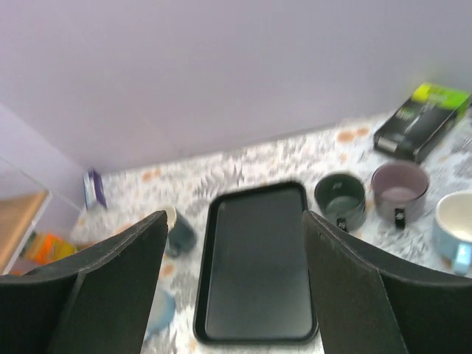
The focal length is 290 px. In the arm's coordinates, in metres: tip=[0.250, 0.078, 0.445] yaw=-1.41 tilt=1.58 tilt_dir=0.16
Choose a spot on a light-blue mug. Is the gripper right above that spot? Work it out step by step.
Light-blue mug: at (453, 220)
Spot straight below the gripper: below the picture
Error right in the picture ≈ 0.206 m
Error up in the picture ≈ 0.154 m
Picture right, in the arm's axes = (cos(yaw), sin(yaw)) = (cos(-1.41), sin(-1.41)) = (0.160, -0.987)
Picture up, in the arm's axes = (-sin(yaw), cos(yaw)) = (0.987, 0.160)
Move = error right * picture right + error up * picture up = 0.206 * (0.160, -0.987) + 0.154 * (0.987, 0.160) = (0.185, -0.179) m
New position = tip + move = (0.250, 0.078) + (0.185, -0.179) = (0.435, -0.101) m
Distance to move = sqrt(0.185^2 + (-0.179)^2) = 0.257 m
Lined up (within 0.02 m)? 0.257 >= 0.02, so no
